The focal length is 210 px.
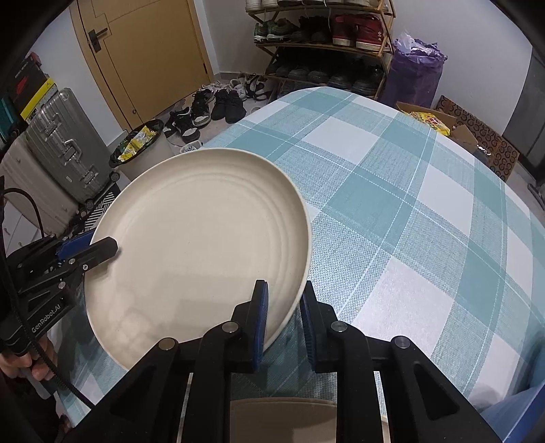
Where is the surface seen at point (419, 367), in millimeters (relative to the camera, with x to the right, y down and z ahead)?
(49, 47, 51)

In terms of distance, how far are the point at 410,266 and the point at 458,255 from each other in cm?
6.4

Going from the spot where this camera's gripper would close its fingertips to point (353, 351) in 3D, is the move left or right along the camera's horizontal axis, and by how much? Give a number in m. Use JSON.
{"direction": "right", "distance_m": 0.024}

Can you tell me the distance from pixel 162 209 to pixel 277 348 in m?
0.16

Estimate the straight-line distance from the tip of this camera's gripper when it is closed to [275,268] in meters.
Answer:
0.02

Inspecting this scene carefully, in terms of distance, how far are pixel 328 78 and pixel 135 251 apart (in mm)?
1002

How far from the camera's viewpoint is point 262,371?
0.12 metres

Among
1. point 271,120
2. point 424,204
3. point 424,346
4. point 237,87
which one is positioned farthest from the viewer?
point 237,87

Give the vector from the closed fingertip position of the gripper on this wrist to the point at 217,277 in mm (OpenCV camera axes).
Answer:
(-48, -7, 15)

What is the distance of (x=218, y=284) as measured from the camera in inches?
5.56

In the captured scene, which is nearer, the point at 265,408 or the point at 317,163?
the point at 265,408

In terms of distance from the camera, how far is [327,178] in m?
0.20

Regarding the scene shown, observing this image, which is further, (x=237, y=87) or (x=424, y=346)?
(x=237, y=87)

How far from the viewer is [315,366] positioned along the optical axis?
0.213 ft

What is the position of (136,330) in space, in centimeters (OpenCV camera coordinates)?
(-11.5, 7.5, 12.2)

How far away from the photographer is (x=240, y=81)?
1.10 meters

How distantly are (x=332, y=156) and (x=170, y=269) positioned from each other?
0.20m

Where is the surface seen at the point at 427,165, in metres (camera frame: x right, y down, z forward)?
(0.181, -0.088, 0.204)

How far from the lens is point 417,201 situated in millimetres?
180

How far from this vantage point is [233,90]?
41.10 inches

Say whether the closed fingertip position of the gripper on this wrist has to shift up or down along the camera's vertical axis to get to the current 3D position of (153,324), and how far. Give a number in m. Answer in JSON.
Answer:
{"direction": "down", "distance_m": 0.032}

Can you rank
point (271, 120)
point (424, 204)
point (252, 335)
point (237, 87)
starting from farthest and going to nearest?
1. point (237, 87)
2. point (271, 120)
3. point (424, 204)
4. point (252, 335)

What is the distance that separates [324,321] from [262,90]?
1.38 metres

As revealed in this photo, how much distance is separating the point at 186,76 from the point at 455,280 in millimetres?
2038

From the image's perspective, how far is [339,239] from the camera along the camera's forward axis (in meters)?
0.17

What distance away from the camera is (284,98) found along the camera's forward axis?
0.29m

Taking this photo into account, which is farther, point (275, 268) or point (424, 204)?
point (424, 204)
